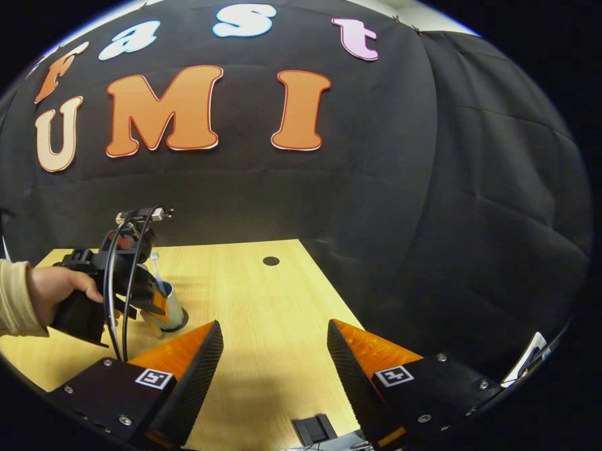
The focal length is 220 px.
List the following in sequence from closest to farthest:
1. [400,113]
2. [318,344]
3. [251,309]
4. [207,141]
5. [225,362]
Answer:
[225,362] < [318,344] < [251,309] < [207,141] < [400,113]

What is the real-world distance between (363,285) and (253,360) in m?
0.734

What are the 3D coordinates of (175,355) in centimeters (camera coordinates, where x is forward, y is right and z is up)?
(8.3, -6.6, -8.3)

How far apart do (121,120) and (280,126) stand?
50.9 cm

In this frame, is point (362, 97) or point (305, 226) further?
point (305, 226)

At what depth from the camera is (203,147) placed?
1.818 feet

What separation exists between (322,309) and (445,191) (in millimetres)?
614

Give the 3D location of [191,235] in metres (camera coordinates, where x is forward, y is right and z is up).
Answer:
(0.695, -0.389, -0.038)

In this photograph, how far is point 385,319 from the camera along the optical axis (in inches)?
37.34

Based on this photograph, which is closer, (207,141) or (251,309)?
(251,309)

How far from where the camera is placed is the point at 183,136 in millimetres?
515

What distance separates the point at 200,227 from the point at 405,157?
788mm

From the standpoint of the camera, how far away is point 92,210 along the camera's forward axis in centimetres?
50.3

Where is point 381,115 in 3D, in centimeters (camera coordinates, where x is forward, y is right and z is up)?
(64.2, 30.5, 44.3)

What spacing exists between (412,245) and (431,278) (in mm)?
176

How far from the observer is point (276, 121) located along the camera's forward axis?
578mm

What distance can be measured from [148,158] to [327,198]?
629 millimetres

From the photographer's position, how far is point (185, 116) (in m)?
0.482

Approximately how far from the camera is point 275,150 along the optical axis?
2.065 feet

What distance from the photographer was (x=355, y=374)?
0.265 ft

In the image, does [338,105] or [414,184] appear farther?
[414,184]

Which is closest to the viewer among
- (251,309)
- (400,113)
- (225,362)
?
(225,362)

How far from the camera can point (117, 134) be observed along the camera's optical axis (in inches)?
16.66
